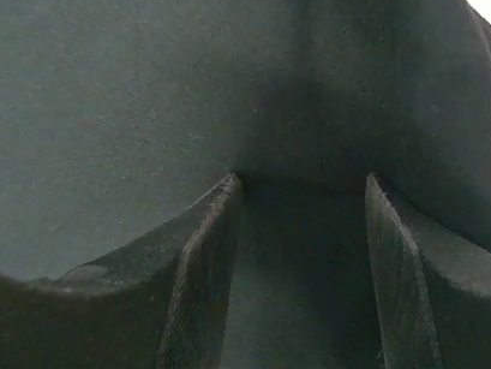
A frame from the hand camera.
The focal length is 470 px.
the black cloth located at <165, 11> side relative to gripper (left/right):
left
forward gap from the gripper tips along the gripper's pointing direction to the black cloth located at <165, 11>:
0.041 m
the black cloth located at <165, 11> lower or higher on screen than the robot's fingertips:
higher
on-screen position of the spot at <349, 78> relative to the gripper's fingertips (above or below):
above
